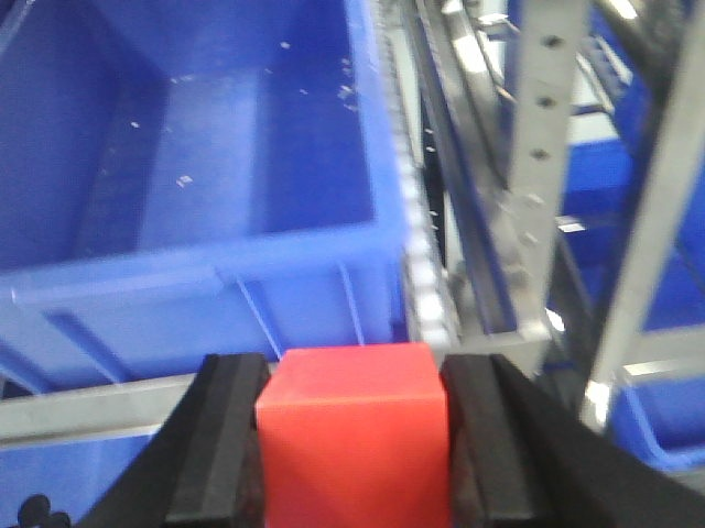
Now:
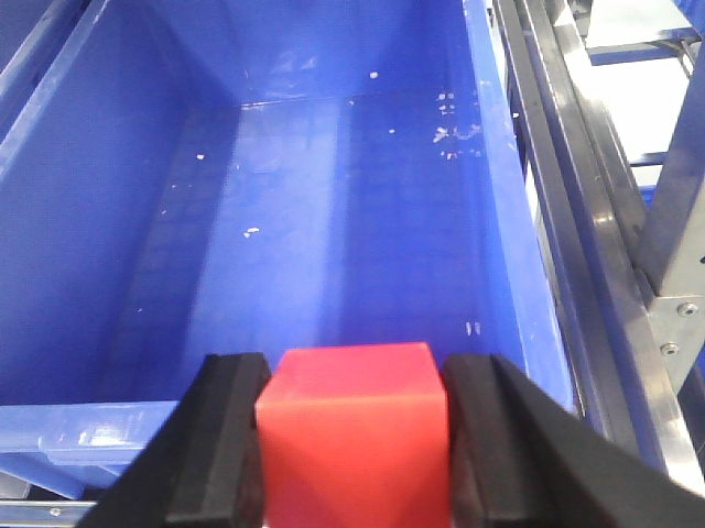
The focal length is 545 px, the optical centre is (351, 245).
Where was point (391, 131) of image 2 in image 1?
[303, 92]
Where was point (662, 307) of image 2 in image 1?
[512, 201]
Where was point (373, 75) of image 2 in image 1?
[285, 45]
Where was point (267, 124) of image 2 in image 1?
[193, 94]
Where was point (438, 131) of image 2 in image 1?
[342, 89]
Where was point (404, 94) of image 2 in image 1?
[313, 61]
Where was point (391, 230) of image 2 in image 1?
[305, 169]
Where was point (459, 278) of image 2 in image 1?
[361, 200]
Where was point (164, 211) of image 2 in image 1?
[105, 170]
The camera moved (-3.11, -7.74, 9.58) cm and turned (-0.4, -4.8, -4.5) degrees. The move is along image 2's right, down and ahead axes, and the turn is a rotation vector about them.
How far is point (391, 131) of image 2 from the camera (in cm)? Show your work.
In image 1: (303, 92)
Lens distortion: small
Without the rotation = (303, 92) rotated by (0.4, 4.8, 4.5) degrees = (361, 87)
Shift in y = 87 - 131 = -44 px
Pixels from centre = 87 - 245 = -158 px
Depth = (focal length * move down - pixels from centre * move ahead) / shift = (545 * (-7.74) - (-158) * 9.58) / (-44) = (-4218.3 - (-1513.64)) / (-44) = -2704.66 / (-44) = 61.5 cm
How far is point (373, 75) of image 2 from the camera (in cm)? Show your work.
In image 1: (285, 45)
Lens distortion: small
Without the rotation = (285, 45) rotated by (0.4, 4.8, 4.5) degrees = (347, 39)
Shift in y = 39 - 75 = -36 px
Pixels from centre = 39 - 245 = -206 px
Depth = (focal length * move down - pixels from centre * move ahead) / shift = (545 * (-7.74) - (-206) * 9.58) / (-36) = (-4218.3 - (-1973.48)) / (-36) = -2244.82 / (-36) = 62.4 cm
